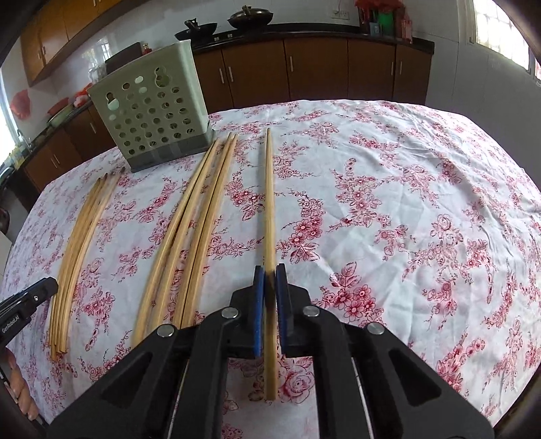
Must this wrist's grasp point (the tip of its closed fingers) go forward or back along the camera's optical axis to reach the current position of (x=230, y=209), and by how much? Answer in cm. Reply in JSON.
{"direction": "forward", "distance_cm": 4.3}

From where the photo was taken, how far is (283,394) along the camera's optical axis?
8.3cm

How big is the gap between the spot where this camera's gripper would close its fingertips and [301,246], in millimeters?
30

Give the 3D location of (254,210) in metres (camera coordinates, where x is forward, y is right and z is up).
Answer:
(0.168, -0.013, 0.007)

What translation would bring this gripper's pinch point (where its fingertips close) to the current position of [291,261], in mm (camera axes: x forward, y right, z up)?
(6, 13, 9)

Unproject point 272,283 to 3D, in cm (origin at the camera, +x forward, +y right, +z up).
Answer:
(12.2, 0.2, -3.9)

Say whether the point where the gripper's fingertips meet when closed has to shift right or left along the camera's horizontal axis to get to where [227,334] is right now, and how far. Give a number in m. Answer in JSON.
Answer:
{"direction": "left", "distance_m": 0.017}

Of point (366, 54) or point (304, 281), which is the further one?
point (366, 54)

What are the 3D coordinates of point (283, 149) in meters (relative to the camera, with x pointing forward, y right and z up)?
(0.224, 0.015, 0.078)

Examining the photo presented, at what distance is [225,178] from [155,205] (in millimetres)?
79

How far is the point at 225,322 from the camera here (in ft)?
0.237

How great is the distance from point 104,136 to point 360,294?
1.883 meters

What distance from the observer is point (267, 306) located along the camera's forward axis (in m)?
0.115

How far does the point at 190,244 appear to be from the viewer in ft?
0.506

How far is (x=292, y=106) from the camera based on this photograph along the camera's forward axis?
308 millimetres

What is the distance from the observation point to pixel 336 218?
15.3 centimetres

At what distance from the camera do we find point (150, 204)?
19.3 centimetres

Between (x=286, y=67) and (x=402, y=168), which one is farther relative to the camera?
(x=286, y=67)

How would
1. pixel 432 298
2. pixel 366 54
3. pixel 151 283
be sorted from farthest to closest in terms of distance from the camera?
pixel 366 54 > pixel 151 283 > pixel 432 298

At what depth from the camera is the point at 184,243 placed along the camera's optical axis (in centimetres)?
15.5

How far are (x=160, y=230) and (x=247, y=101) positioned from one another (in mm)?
1312

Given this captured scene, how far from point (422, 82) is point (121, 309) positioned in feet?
6.368

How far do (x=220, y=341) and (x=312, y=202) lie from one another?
12.9 centimetres

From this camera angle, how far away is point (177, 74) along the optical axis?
0.162 meters

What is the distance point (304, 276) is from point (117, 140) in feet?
0.884

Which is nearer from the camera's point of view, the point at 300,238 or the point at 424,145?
the point at 300,238

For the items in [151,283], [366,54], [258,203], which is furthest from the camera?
[366,54]
